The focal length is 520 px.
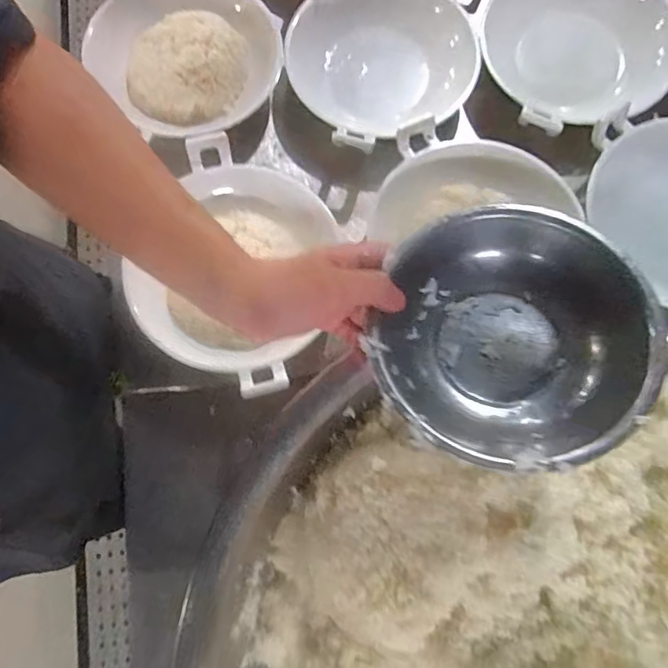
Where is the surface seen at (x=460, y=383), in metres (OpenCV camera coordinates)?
(0.093, 0.035, 0.397)

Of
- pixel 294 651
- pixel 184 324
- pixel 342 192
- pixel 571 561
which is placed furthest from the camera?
pixel 342 192

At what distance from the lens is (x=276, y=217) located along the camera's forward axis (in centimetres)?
65.9

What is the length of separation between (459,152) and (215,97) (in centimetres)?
32.9

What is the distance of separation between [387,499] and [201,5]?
0.70m

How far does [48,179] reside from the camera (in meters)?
0.36

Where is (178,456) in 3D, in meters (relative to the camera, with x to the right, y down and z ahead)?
(-0.187, 0.145, 0.625)

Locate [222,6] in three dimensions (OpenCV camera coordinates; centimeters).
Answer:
(-15.7, -45.6, 69.3)

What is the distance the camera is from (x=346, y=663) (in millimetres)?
485

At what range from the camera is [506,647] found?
482mm

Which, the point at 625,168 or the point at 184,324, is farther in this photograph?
the point at 625,168

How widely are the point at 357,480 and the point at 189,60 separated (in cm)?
55.8

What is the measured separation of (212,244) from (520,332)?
9.53 inches

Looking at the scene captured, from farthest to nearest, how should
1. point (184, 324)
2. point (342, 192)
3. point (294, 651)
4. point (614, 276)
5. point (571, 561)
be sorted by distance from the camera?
point (342, 192) > point (184, 324) > point (294, 651) > point (571, 561) > point (614, 276)

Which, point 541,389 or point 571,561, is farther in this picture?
point 571,561

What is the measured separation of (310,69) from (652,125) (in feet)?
1.55

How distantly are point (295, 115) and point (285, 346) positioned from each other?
33.5cm

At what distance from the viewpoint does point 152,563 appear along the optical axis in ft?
1.97

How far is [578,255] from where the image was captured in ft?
1.28

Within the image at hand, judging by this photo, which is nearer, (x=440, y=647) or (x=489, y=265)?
(x=489, y=265)

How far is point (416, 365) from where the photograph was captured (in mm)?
391

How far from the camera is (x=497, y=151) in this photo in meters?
0.67

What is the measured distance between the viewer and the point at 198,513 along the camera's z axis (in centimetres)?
61.8
